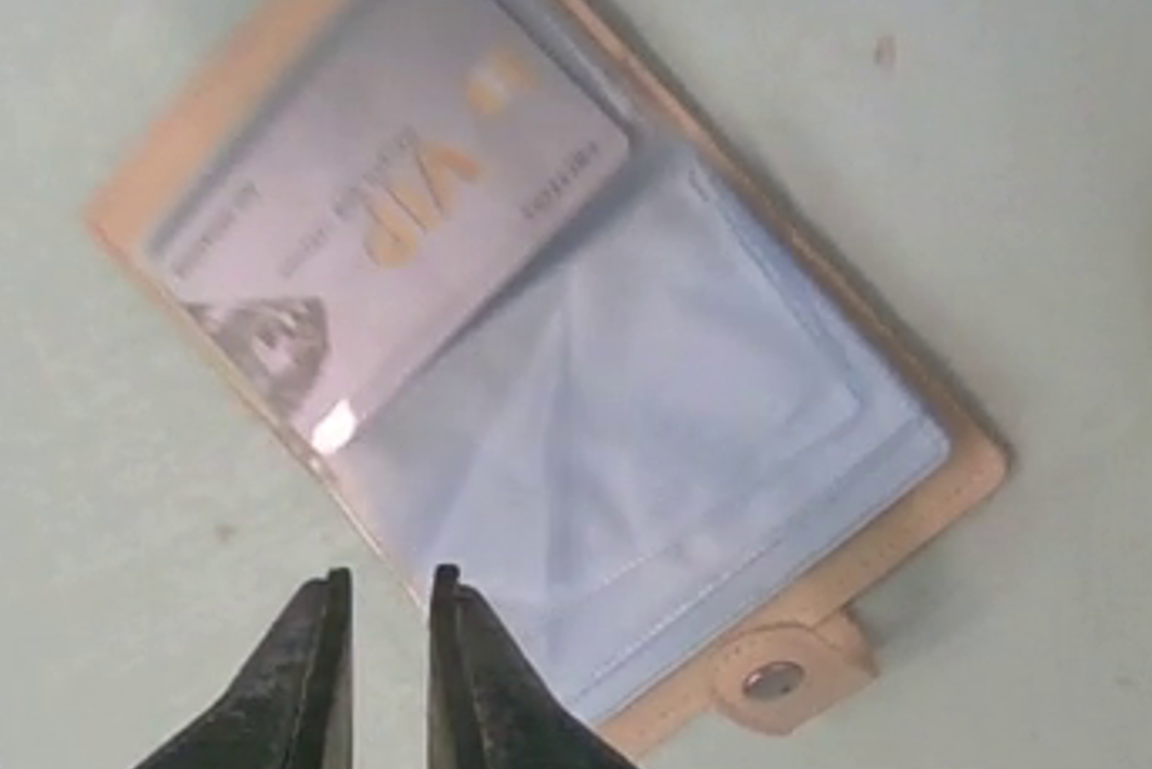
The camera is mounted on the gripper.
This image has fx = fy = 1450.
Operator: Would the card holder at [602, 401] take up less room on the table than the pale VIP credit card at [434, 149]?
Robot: no
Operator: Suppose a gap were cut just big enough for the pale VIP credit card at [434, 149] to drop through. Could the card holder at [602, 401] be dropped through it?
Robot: no
